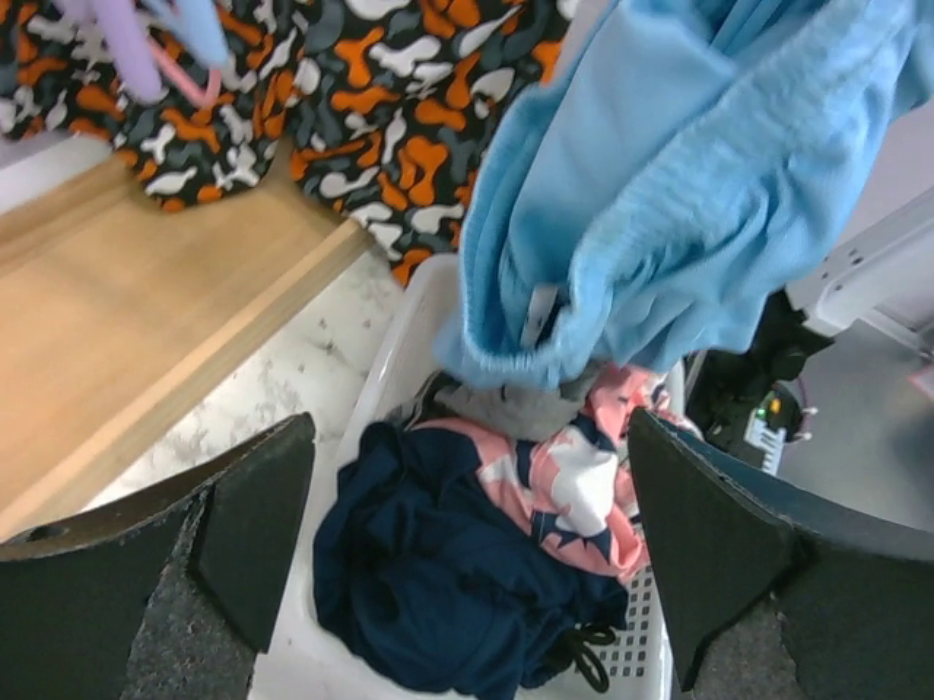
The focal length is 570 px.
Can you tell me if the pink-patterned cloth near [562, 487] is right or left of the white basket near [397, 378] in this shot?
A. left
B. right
B
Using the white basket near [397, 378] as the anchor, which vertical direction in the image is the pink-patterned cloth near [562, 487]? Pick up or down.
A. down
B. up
A
